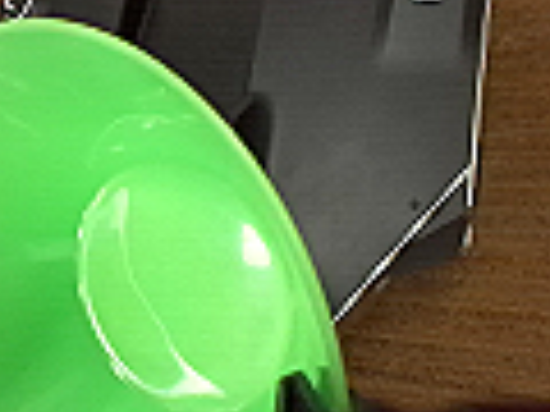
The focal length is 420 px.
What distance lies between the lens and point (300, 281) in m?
0.11

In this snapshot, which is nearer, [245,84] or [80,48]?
[80,48]

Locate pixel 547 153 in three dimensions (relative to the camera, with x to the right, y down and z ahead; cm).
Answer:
(35.5, -6.9, 56.3)

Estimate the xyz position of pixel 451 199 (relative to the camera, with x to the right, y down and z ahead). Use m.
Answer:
(0.159, -0.006, 0.385)

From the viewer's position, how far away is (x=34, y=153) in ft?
0.55

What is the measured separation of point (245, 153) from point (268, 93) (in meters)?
0.34

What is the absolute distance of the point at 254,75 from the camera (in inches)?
17.67

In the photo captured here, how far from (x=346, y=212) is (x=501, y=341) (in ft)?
1.30

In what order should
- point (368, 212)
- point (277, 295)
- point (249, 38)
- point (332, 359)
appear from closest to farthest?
point (332, 359) → point (277, 295) → point (368, 212) → point (249, 38)

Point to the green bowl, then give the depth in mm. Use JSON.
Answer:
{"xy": [98, 249], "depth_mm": 182}

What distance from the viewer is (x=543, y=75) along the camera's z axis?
0.55 m

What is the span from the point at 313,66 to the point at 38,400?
1.246 feet

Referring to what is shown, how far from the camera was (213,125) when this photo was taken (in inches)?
4.64

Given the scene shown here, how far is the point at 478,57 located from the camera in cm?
40.8

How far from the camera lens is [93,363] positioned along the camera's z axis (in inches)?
7.21

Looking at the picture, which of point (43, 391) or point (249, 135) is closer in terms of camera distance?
point (43, 391)

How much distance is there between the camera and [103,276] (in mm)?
182

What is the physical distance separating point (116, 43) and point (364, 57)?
1.149 ft
